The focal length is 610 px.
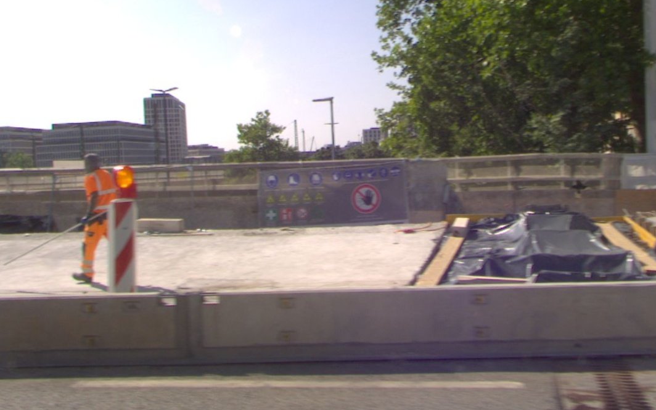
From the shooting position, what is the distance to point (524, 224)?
1094 centimetres

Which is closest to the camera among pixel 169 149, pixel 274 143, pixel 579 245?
pixel 579 245

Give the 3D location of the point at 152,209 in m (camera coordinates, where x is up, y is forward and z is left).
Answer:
(-0.10, 14.40, 4.10)

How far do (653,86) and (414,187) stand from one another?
6067 millimetres

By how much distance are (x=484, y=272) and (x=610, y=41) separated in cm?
996

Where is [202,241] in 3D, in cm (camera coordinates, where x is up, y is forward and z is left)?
(-67, 1173, 239)

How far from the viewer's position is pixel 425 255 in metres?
9.70

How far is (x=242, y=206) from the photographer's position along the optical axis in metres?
14.4

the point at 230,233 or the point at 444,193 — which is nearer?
the point at 230,233

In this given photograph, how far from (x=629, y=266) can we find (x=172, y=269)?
21.0 feet

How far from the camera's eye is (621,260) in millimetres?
7546

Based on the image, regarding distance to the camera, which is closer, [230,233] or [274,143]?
[230,233]

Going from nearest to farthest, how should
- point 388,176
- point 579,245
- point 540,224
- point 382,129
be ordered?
point 579,245
point 540,224
point 388,176
point 382,129

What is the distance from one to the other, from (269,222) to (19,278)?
592 cm

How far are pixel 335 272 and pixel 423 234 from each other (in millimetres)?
3337

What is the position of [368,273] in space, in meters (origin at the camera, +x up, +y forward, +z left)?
(-0.92, 8.54, -0.57)

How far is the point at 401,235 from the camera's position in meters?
11.6

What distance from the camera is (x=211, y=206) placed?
47.4ft

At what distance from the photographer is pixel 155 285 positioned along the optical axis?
849 centimetres

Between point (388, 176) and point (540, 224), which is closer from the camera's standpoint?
point (540, 224)

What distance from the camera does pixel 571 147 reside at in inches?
595

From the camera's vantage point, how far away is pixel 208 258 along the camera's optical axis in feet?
33.4

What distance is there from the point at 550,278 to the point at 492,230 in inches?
203
